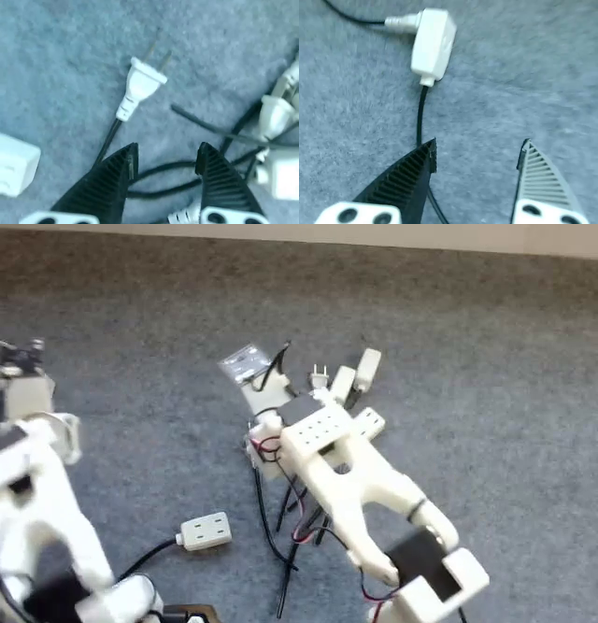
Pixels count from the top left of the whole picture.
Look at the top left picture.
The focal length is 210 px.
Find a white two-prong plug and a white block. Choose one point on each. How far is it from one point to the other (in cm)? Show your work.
White two-prong plug: at (141, 83), depth ≈ 13.7 cm
White block: at (16, 161), depth ≈ 13.5 cm
Gap in the image plane ≈ 9.4 cm
Depth gap = 13.7 − 13.5 = 0.2 cm
Total distance = √(gap in the image plane² + depth gap²) = √(9.4² + 0.2²) = 9.4 cm
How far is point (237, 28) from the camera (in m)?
0.13
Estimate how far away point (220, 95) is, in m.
0.14
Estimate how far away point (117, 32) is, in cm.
13.3
